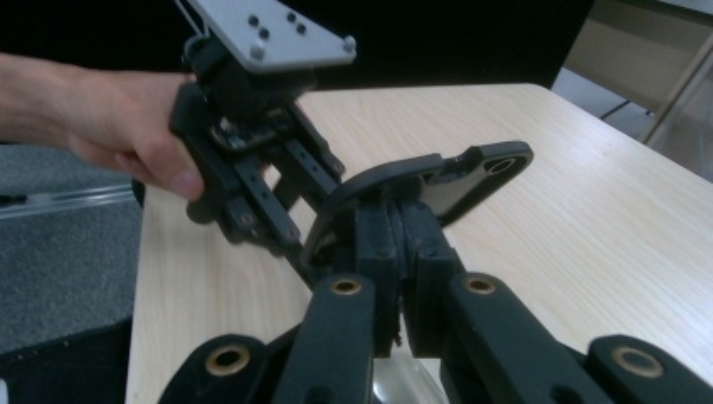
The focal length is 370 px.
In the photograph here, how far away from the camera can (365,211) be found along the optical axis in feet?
0.333

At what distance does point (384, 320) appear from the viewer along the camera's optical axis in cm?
7.9

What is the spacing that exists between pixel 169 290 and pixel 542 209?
322mm

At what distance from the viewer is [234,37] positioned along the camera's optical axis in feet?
0.500

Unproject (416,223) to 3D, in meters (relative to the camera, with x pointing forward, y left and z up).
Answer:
(0.094, -0.015, -0.005)

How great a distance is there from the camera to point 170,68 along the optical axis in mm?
743

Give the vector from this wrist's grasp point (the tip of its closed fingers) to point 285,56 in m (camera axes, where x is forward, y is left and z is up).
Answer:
(0.053, 0.041, 0.072)

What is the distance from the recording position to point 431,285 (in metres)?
0.077

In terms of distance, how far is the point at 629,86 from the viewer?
1291mm

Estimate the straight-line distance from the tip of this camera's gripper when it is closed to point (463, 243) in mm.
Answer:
206

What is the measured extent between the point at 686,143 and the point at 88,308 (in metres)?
1.953

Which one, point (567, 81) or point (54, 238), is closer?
point (54, 238)

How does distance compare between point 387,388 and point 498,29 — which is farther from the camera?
point 498,29

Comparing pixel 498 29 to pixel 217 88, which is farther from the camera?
pixel 498 29

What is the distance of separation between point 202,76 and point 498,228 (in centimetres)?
26.1

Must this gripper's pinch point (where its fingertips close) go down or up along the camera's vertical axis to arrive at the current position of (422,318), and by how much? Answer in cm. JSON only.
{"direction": "down", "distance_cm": 1.9}

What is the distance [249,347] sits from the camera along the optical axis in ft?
0.194

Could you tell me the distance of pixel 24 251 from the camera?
3.895 feet

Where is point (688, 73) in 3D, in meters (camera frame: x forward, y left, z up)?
(1.143, -1.046, 0.404)

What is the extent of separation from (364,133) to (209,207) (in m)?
0.268

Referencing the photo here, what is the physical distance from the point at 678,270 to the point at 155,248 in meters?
0.419

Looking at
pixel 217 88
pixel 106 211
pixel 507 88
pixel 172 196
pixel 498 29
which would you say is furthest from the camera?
pixel 106 211

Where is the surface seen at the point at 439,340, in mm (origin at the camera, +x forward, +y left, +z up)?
(81, -19, -31)

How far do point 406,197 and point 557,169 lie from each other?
354 mm

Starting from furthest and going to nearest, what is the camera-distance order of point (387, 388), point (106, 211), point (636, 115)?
point (636, 115) → point (106, 211) → point (387, 388)

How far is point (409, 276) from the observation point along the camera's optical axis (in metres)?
0.082

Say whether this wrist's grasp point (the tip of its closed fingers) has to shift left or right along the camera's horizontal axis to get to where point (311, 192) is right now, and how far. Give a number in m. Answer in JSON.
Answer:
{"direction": "left", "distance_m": 0.034}
